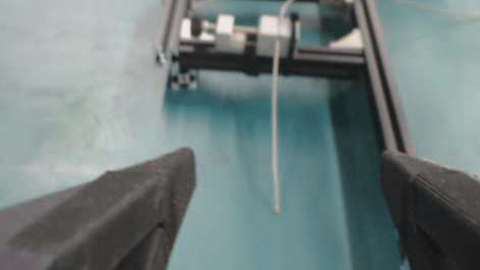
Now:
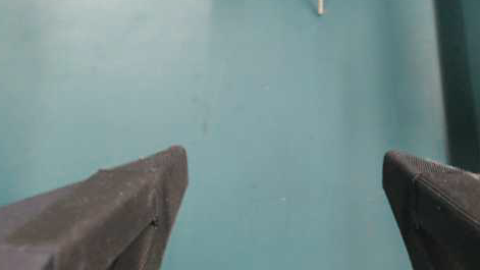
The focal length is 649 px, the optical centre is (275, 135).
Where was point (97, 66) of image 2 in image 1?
hidden
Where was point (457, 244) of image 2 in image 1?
on the gripper
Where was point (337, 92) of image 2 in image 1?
[283, 261]
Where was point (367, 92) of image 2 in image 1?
[304, 261]
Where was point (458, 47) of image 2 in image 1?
[365, 229]
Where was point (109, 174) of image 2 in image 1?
on the gripper
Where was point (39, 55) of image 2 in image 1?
hidden
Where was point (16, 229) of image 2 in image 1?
on the gripper
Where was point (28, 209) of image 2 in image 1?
on the gripper
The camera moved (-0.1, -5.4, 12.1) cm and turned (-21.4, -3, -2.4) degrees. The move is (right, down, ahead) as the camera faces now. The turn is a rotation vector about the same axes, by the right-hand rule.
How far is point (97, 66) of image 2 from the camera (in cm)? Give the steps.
Same point in image 1: hidden, so can't triangulate
Depth by eye ≈ 27.8 cm
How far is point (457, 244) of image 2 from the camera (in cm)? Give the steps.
Same point in image 1: it moves with the camera, so can't triangulate
Depth by eye ≈ 11.7 cm
